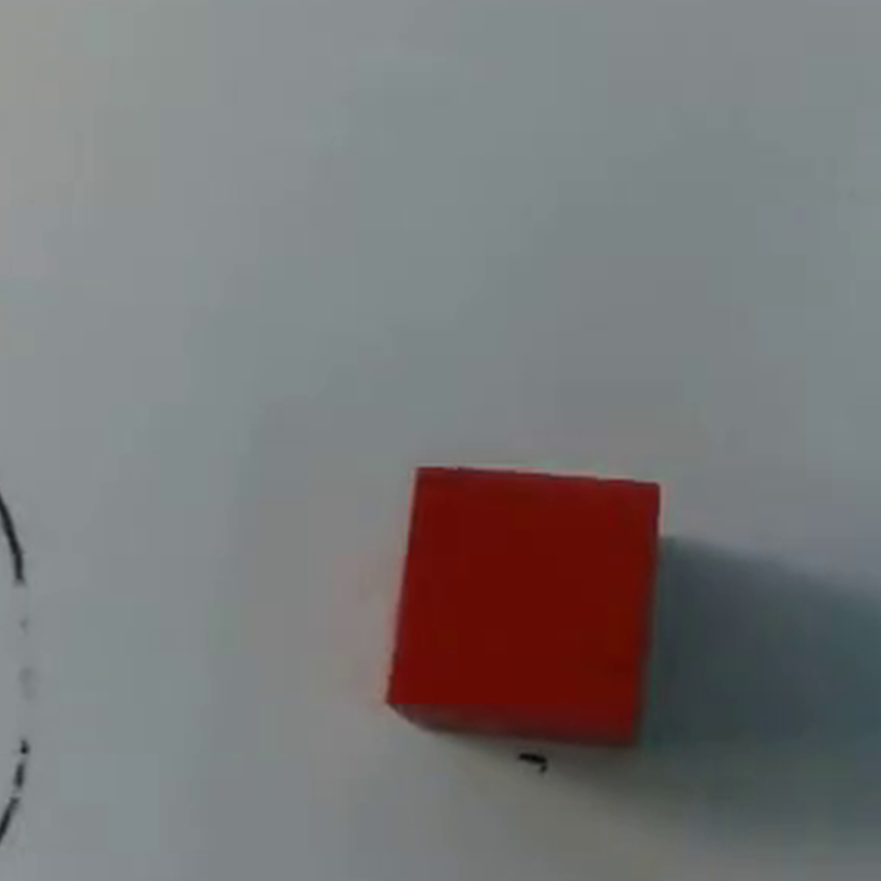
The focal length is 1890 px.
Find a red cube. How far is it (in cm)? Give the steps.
Location: (527, 605)
Opposite edges: (512, 737), (538, 474)
Apparent size = sqrt((538 - 512)^2 + (737 - 474)^2) = 264 px
True size: about 5.3 cm
Distance = focal length * true size / apparent size = 1890 * 5.3 / 264 = 37.9 cm
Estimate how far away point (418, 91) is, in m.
0.45
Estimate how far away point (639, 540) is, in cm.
36.5
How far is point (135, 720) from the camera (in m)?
0.44
